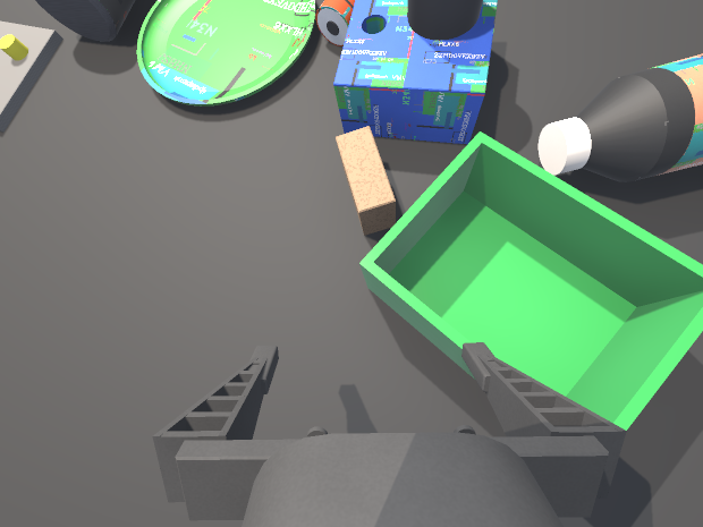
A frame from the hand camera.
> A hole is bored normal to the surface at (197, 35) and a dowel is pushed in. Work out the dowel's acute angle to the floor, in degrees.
90
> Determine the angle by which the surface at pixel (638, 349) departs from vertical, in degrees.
0
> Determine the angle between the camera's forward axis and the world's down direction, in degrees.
18
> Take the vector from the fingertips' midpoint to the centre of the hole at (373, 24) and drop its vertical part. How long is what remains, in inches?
8.4
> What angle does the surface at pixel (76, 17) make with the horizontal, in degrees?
90
